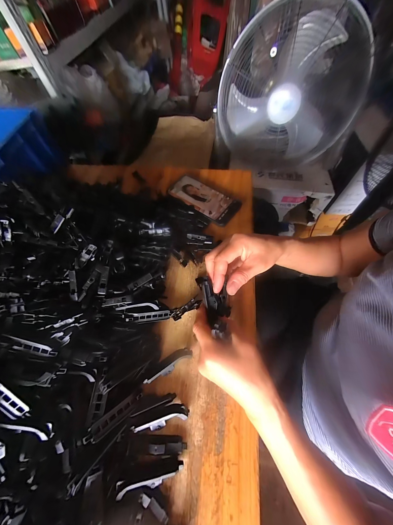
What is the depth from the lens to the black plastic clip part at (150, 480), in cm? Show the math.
Edges: (115, 487), (183, 463)
Actual size across the view ~ 8.2 cm
Size in the image = sqrt((183 - 115)**2 + (487 - 463)**2) = 72 px
Focal length ~ 190 px
Depth = focal length * actual size / size in the image = 190 * 8.2 / 72 = 21.6 cm
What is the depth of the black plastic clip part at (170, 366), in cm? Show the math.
Edges: (144, 383), (188, 349)
Actual size across the view ~ 8.2 cm
Size in the image = sqrt((188 - 144)**2 + (383 - 349)**2) = 56 px
Depth = focal length * actual size / size in the image = 190 * 8.2 / 56 = 27.8 cm
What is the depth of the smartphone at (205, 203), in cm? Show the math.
Edges: (172, 185), (234, 215)
Actual size across the view ~ 15.3 cm
Size in the image = sqrt((234 - 172)**2 + (215 - 185)**2) = 69 px
Depth = focal length * actual size / size in the image = 190 * 15.3 / 69 = 42.1 cm
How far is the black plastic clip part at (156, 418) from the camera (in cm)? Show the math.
Edges: (130, 427), (187, 408)
Actual size across the view ~ 7.8 cm
Size in the image = sqrt((187 - 130)**2 + (427 - 408)**2) = 60 px
Depth = focal length * actual size / size in the image = 190 * 7.8 / 60 = 24.7 cm
